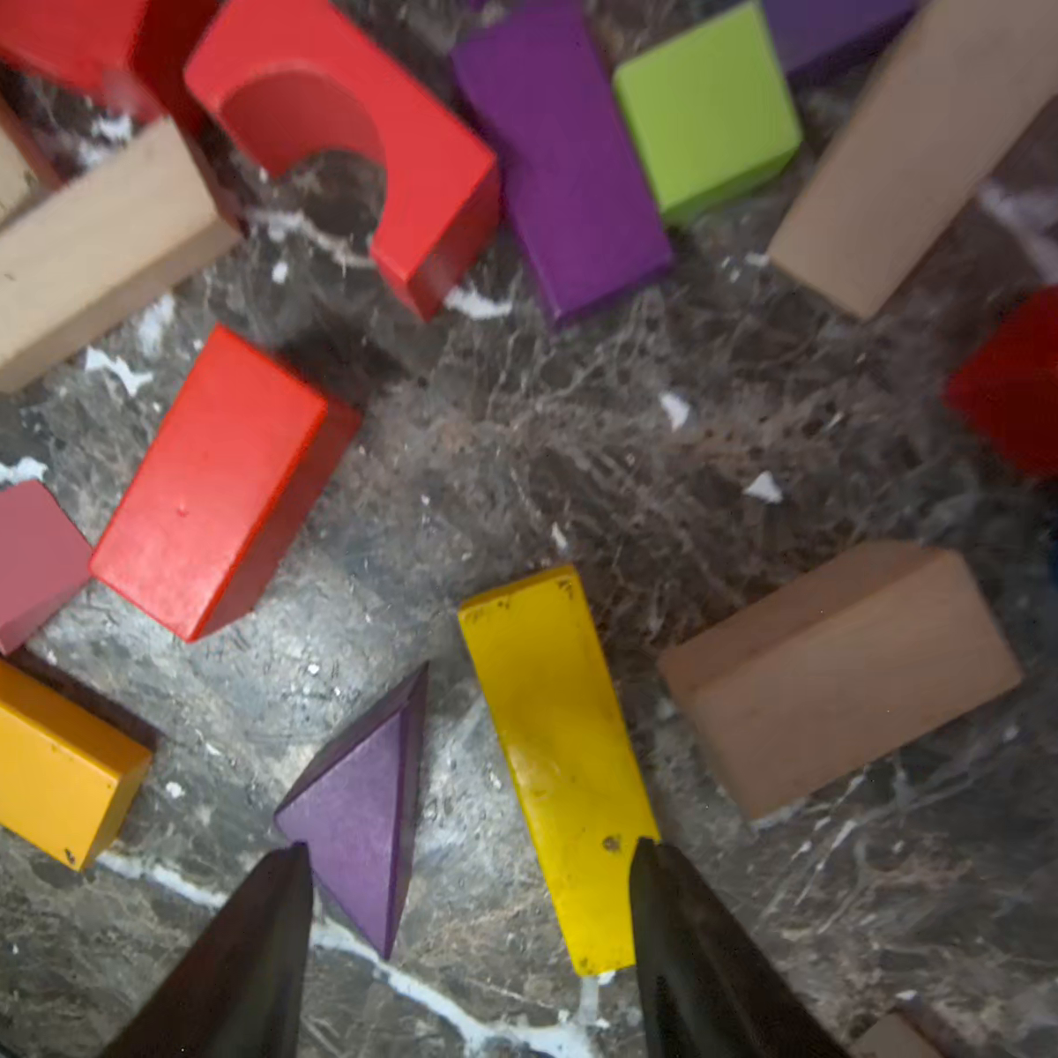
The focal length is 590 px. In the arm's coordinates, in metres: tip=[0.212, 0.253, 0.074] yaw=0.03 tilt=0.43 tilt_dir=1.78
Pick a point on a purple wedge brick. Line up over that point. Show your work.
Purple wedge brick: pixel (365, 807)
Spot straight below the gripper: (484, 739)
Gap right in the picture: about -0.025 m
Gap up in the picture: about -0.004 m
Picture right, in the arm's axes = (cos(yaw), sin(yaw)) = (cos(0.03), sin(0.03)) = (1.000, 0.030)
Picture up, in the arm's axes = (-sin(yaw), cos(yaw)) = (-0.030, 1.000)
Move = gap right * picture right + gap up * picture up = -0.025 * (1.000, 0.030) + (-0.004) * (-0.030, 1.000) = (-0.025, -0.005) m
New position = tip + move = (0.212, 0.253) + (-0.025, -0.005) = (0.187, 0.248) m
Distance to move = sqrt((-0.025)^2 + (-0.005)^2) = 0.025 m
Already lined up (within 0.02 m)? 0.025 >= 0.02, so no
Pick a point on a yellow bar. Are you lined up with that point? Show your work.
Yellow bar: pixel (556, 752)
Spot straight below the gripper: (484, 739)
Gap right in the picture: about 0.017 m
Gap up in the picture: about 0.003 m
Picture right, in the arm's axes = (cos(yaw), sin(yaw)) = (cos(0.03), sin(0.03)) = (1.000, 0.030)
Picture up, in the arm's axes = (-sin(yaw), cos(yaw)) = (-0.030, 1.000)
Move = gap right * picture right + gap up * picture up = 0.017 * (1.000, 0.030) + 0.003 * (-0.030, 1.000) = (0.017, 0.004) m
New position = tip + move = (0.212, 0.253) + (0.017, 0.004) = (0.229, 0.257) m
Distance to move = sqrt(0.017^2 + 0.004^2) = 0.017 m
Lined up (within 0.02 m)? 0.017 < 0.02, so yes
